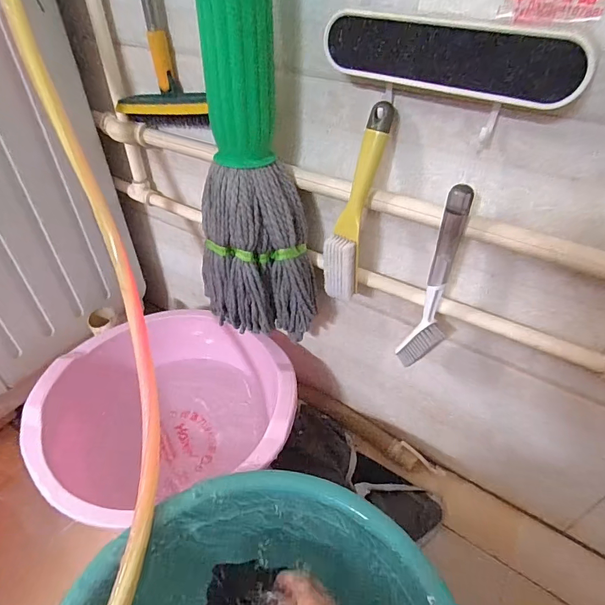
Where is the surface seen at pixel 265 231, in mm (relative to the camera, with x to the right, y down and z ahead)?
(-46, -89, 497)

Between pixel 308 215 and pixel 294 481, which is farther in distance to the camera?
pixel 308 215

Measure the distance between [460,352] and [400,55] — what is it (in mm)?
380

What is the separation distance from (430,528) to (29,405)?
0.652 metres

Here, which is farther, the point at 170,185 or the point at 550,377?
the point at 170,185

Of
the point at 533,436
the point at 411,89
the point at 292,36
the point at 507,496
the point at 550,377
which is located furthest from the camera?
the point at 507,496

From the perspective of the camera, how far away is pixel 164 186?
28.27 inches

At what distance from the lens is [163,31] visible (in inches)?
20.46

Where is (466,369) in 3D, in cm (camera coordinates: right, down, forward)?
(23.9, 9.8, 57.9)

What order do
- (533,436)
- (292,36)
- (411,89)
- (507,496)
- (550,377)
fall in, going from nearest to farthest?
(411,89) < (292,36) < (550,377) < (533,436) < (507,496)

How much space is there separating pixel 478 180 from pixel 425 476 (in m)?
0.531

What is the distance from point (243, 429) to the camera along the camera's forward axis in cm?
75.5

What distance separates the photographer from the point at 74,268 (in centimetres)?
70.9

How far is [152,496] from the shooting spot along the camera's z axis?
1.554 ft

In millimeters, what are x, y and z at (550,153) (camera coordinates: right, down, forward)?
(228, -137, 366)

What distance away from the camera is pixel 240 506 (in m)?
0.494

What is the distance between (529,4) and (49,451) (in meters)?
0.804

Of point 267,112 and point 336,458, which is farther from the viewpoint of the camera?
point 336,458

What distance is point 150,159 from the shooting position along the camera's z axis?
69.9cm

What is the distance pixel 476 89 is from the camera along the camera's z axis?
35.4cm

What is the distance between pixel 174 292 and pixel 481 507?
2.525ft

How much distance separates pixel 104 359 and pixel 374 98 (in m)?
0.604

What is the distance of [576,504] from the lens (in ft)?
2.047
